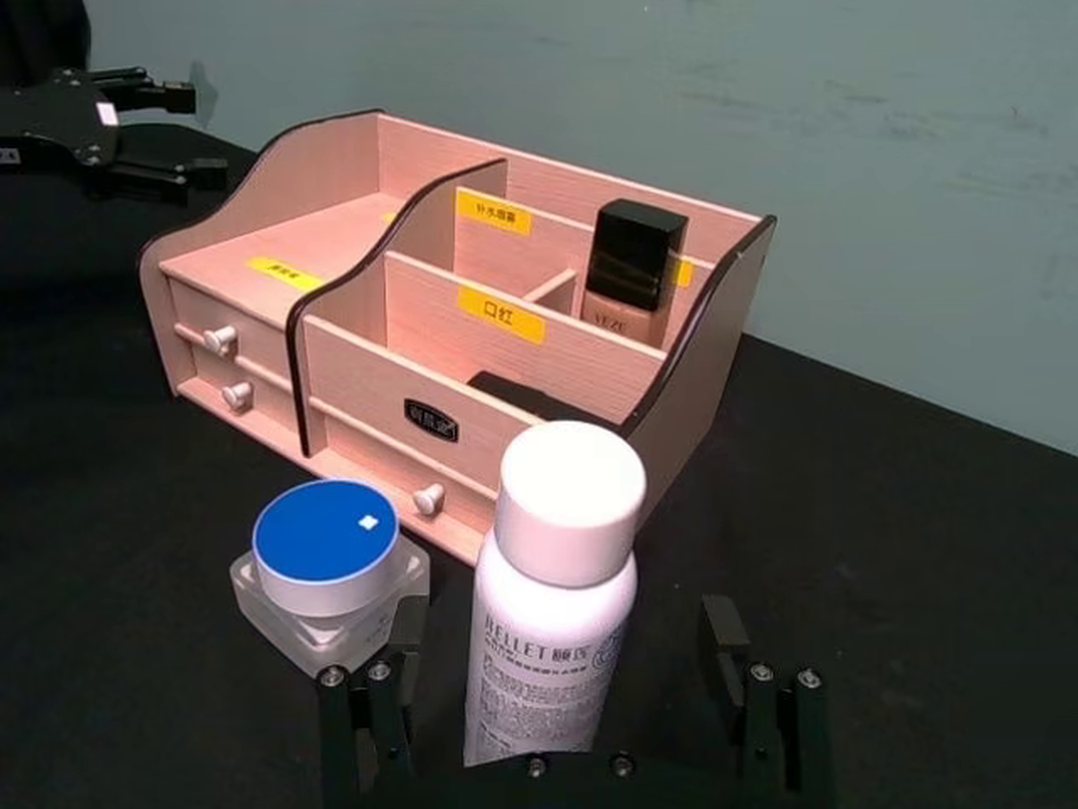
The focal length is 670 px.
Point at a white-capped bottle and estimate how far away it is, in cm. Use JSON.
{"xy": [556, 572], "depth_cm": 15.4}
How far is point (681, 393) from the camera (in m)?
0.302
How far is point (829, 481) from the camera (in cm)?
38.8
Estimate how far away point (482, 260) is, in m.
0.385
